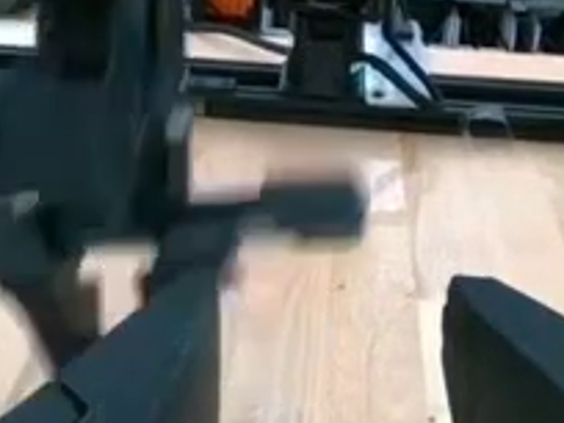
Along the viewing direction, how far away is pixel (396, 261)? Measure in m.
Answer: roughly 0.534 metres
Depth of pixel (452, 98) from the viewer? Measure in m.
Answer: roughly 0.720 metres
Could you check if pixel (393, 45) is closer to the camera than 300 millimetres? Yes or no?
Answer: no
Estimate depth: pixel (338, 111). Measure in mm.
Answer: roughly 683 millimetres
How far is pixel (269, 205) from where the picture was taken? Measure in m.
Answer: roughly 0.309 metres
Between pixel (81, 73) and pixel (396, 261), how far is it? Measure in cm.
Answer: roughly 30.1 centimetres
